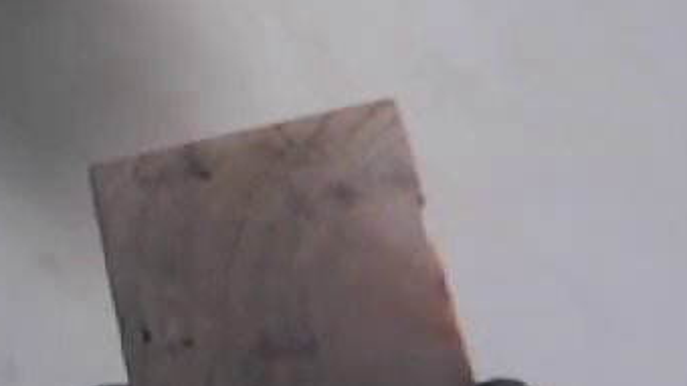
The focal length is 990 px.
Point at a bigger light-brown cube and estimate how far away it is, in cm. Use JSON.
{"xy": [285, 312], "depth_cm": 10.8}
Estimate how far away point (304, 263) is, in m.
0.11
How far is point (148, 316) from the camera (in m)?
0.11
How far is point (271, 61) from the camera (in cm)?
18.3
